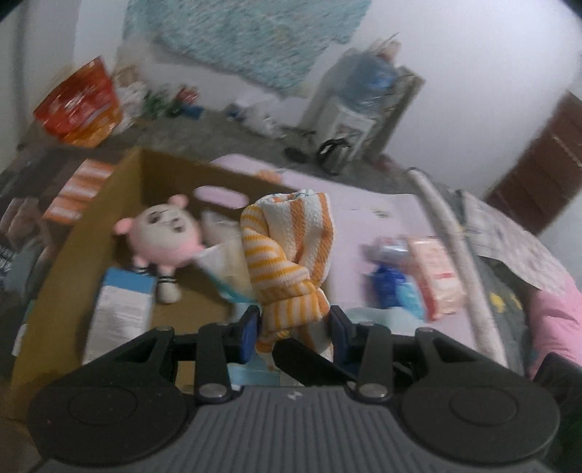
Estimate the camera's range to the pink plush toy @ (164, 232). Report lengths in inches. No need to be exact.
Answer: 12 inches.
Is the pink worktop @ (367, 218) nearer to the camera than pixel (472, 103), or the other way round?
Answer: The pink worktop @ (367, 218).
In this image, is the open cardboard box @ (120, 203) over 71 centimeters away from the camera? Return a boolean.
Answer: False
